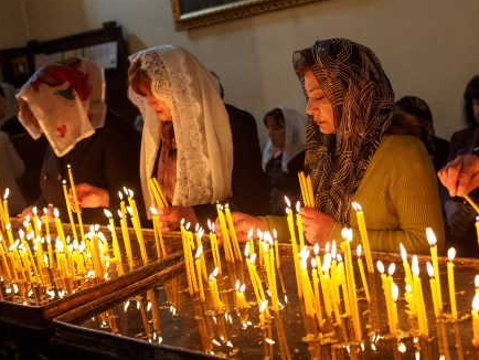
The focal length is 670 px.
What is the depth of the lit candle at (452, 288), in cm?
165.0
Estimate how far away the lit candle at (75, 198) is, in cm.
264.1
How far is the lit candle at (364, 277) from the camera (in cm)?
185.2
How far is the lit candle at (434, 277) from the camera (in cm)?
165.2
